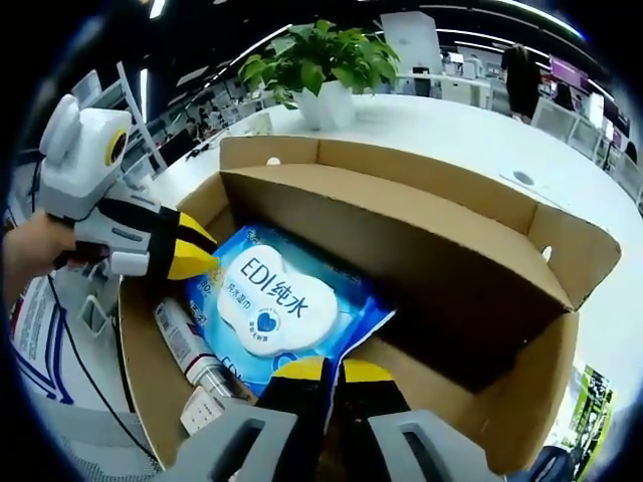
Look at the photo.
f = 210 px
Say which is nearer to the lens: the point at (471,104) or the point at (444,400).
=> point at (444,400)
What depth would a depth sensor at the camera report for the point at (286,163)? Measure in centimeters. No need to be exact.
=> 26
I'm trying to tell which is farther from the camera, the point at (305,348) or the point at (291,274).
=> point at (291,274)
I want to know how far the point at (368,208) is from the camera. Measure in centimeters. No need to be exact.
=> 9
please estimate depth for the point at (270,175)
Measure in centimeters. No need to be exact.
=> 16
I need the actual distance from the point at (286,163) to the point at (471,104), not the on-screen one. Measure in centimeters. No need to be exact.
=> 306
Work out how far the point at (368,208) is from the point at (291,274). Measure in centimeters. No need to be exact.
=> 8
